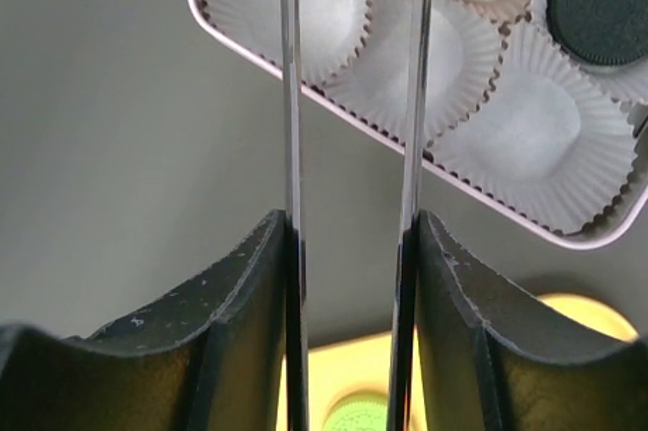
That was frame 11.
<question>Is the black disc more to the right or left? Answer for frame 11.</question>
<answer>right</answer>
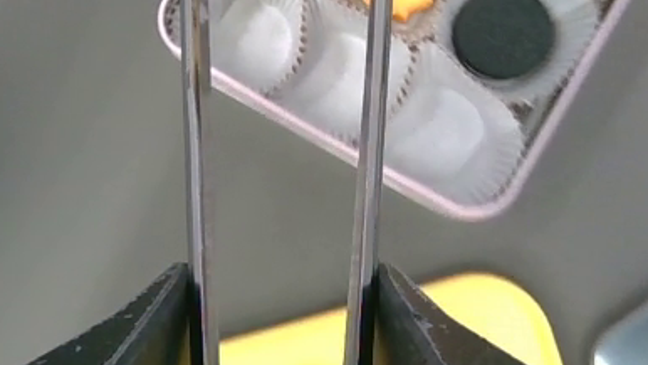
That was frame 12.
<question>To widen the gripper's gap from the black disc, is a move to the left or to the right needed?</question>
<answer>left</answer>
